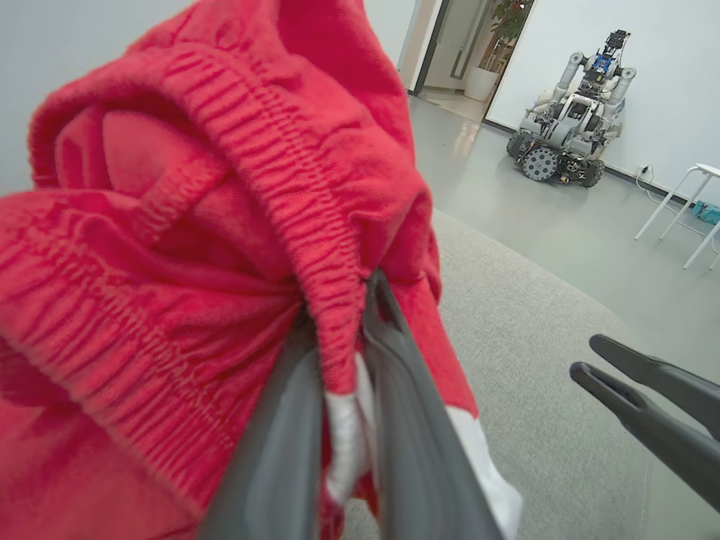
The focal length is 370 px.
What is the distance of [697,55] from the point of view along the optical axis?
8.700 ft

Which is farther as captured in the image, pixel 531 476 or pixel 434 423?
pixel 531 476

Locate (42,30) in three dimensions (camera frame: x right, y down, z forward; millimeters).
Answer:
(-390, -295, 399)

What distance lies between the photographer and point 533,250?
165.6 centimetres

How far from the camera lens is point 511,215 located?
1.930m

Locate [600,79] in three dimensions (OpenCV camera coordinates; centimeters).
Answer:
(171.6, -136.4, 261.2)

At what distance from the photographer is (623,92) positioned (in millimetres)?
2687

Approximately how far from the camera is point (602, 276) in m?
1.642

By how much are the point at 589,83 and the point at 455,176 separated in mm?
1422

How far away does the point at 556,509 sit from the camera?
0.769 ft

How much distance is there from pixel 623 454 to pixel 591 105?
2930 millimetres

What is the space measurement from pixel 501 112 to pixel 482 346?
3.894 meters

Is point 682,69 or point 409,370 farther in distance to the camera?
point 682,69

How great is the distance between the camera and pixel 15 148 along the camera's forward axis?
1.453ft

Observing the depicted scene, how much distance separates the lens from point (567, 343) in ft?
1.270

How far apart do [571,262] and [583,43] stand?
239.9 cm

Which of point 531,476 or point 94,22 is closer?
point 531,476

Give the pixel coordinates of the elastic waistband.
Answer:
(278, 150)
